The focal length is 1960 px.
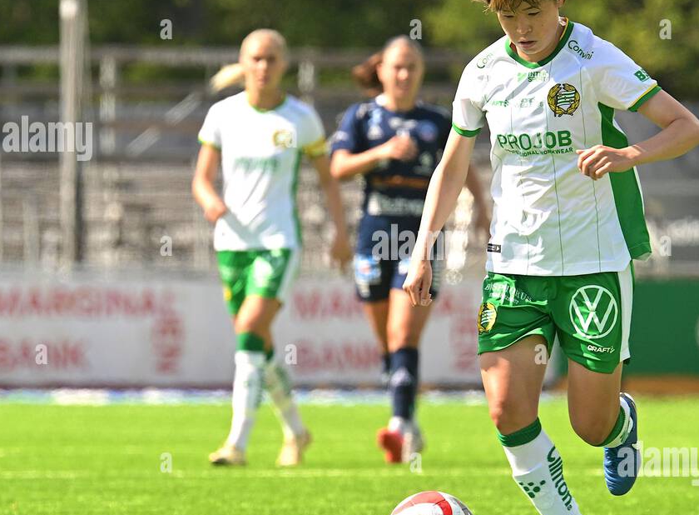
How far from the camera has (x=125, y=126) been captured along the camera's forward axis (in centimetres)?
3050

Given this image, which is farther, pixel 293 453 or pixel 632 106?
pixel 293 453

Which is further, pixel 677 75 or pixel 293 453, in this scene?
pixel 677 75

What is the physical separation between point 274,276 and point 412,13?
35297 mm

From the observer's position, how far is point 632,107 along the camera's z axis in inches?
273

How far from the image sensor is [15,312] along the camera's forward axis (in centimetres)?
2154

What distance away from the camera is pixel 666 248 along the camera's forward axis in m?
26.6

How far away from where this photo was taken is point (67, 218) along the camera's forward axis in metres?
24.5

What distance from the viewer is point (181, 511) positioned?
9.40 meters

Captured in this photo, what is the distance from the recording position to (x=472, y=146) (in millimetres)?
7245

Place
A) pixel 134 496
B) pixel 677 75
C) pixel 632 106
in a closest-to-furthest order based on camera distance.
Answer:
pixel 632 106, pixel 134 496, pixel 677 75

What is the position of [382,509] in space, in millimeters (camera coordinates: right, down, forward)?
(158, 1212, 9413)

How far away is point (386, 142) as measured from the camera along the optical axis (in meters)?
12.0

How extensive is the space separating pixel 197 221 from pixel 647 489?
56.4 ft

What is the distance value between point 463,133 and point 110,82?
2614 cm

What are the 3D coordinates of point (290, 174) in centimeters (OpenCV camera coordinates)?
(-36, -50, 1185)

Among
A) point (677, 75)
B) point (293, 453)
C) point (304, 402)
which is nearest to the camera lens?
point (293, 453)

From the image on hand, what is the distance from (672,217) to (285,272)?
16.4 metres

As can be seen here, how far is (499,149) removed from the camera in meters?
7.08

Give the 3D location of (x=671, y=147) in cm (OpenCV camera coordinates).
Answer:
(111, -38, 671)

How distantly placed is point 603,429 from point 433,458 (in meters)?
5.53

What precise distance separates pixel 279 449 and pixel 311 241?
15.2 metres
